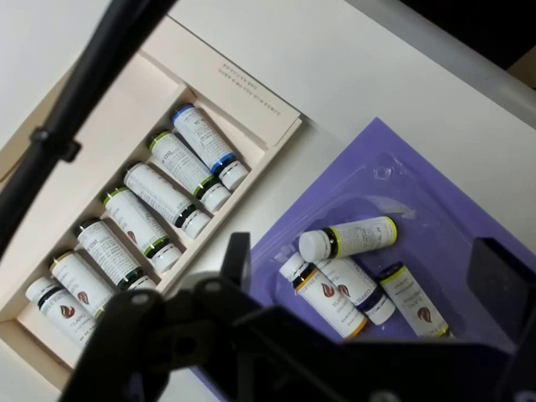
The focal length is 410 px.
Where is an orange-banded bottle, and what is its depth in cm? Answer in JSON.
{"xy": [331, 301], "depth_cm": 31.0}
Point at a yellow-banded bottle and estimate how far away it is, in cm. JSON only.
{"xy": [364, 238], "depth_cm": 30.3}
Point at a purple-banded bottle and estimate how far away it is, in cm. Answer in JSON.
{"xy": [355, 288], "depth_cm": 31.1}
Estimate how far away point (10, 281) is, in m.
0.343
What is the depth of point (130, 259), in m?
0.325
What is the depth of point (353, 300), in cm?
31.4
